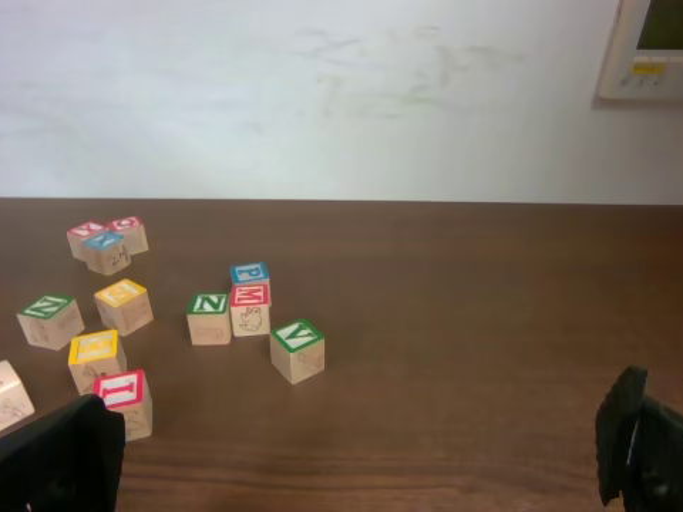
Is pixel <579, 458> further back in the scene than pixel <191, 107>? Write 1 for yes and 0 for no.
0

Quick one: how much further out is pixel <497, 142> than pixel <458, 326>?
Roughly 7.9 inches.

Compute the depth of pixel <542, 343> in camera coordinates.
Roughly 15.0 inches.

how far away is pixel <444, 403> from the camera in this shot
Roughly 12.6 inches.

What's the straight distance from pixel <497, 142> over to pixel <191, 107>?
Roughly 15.3 inches.

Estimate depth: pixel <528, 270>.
Roughly 18.9 inches.

